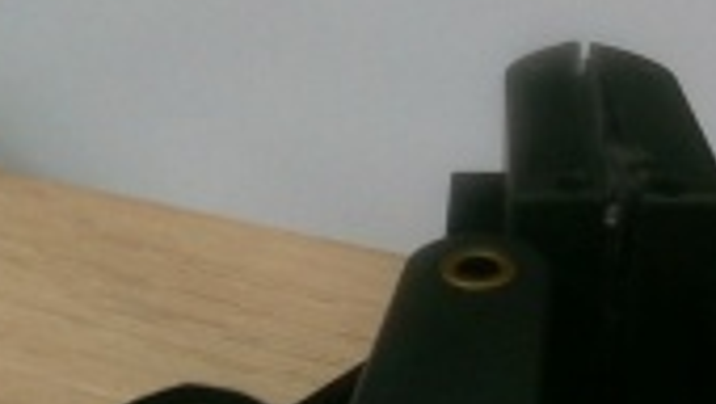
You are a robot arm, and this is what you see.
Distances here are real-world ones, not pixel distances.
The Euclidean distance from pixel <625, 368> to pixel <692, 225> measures 1.5 cm.
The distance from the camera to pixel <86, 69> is 31.6 cm.
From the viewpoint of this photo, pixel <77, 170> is 28.7 cm away.
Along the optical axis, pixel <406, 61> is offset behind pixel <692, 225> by 22.5 cm.
